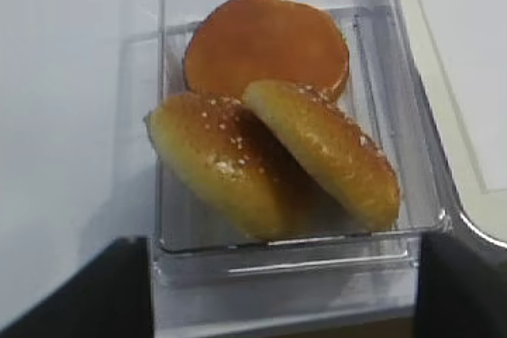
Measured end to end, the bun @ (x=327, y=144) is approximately 8.6 cm.
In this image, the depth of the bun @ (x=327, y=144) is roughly 29.2 cm.
